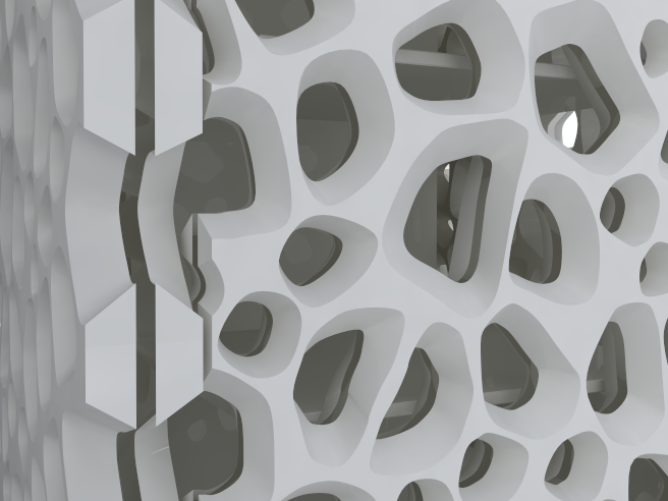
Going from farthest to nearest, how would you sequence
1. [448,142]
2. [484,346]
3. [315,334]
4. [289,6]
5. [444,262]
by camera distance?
[444,262] > [289,6] > [484,346] > [448,142] > [315,334]

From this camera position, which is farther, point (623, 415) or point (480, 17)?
point (623, 415)

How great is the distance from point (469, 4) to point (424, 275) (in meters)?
0.34

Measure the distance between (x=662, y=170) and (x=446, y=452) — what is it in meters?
0.51

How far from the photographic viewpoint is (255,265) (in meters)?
0.98

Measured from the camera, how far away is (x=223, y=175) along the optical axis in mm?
1939

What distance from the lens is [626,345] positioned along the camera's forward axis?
4.20ft

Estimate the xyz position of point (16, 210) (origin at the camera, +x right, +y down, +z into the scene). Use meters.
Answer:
(-0.50, -0.06, 1.45)

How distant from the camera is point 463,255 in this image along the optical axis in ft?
3.95

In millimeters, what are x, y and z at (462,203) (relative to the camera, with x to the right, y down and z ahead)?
(177, -65, 1231)

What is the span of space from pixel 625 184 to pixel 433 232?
0.94 metres

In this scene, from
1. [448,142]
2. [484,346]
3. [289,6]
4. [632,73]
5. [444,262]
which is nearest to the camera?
[448,142]

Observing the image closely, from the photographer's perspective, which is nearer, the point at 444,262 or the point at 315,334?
the point at 315,334

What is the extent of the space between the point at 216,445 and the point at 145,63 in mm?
1160

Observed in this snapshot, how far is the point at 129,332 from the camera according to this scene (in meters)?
0.93

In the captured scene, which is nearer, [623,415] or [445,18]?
[445,18]

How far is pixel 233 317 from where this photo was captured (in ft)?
6.44

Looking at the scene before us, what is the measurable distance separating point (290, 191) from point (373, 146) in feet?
0.43

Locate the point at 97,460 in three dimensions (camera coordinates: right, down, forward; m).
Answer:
(-0.26, 0.23, 1.03)

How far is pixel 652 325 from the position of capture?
1.25 metres

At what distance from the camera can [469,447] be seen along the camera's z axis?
7.72 ft

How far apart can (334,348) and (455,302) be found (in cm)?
63

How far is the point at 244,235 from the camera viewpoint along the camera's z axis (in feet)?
3.21
